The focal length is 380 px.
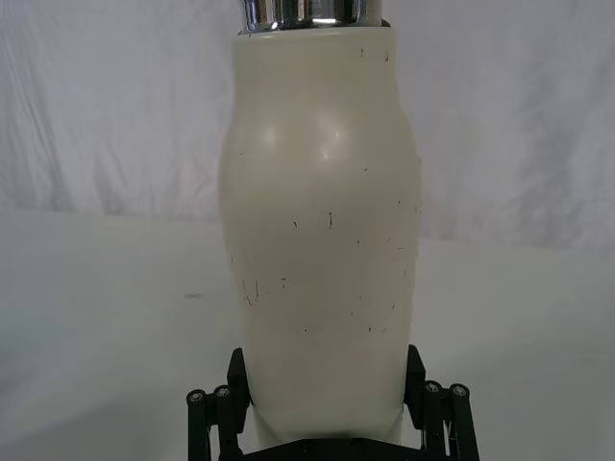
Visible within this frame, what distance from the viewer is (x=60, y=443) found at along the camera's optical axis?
0.222 m

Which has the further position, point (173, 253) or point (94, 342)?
point (173, 253)

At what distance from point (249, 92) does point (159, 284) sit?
0.322 m

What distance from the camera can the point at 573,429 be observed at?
0.212 m

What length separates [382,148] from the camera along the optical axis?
10.5 cm

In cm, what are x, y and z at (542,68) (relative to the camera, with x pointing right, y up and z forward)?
(24.5, 17.8, 39.7)

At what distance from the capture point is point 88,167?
2.019 feet

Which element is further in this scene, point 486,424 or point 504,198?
point 504,198

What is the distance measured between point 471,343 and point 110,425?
0.251 m

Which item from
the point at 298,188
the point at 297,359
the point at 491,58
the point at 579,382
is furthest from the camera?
the point at 491,58

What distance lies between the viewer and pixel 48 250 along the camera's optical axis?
0.475 metres

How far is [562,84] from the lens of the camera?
1.305ft

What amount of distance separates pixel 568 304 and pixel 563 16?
0.286 meters

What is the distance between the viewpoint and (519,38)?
1.284ft

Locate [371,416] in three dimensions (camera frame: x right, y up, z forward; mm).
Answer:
(23, -67, 140)

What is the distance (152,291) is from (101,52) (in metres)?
0.377

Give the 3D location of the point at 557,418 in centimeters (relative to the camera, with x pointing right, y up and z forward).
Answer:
(14.4, -10.6, 21.9)

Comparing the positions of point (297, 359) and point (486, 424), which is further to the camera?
point (486, 424)

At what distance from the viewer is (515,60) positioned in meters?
0.400

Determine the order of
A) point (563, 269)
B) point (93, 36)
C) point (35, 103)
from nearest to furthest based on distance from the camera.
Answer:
point (563, 269)
point (93, 36)
point (35, 103)

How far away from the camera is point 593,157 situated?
1.371 feet

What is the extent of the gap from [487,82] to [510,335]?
0.281m

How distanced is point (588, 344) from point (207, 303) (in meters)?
0.306
